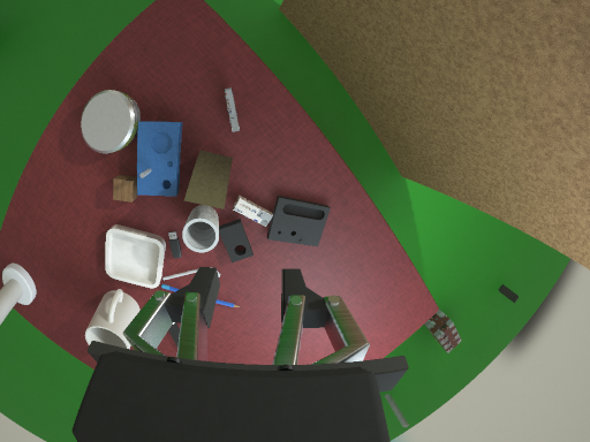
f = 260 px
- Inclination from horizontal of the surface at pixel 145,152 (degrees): 1
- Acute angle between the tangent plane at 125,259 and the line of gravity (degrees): 90
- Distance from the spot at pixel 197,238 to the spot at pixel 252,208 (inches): 4
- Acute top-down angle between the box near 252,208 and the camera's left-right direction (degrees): 34
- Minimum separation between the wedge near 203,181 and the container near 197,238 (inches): 1
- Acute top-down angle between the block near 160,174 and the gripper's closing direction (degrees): 83
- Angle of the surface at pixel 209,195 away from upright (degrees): 31
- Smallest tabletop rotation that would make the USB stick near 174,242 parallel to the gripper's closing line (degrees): 88
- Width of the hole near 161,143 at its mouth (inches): 1
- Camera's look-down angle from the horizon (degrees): 64
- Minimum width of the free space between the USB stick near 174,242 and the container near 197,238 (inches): 1
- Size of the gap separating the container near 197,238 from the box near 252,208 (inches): 1
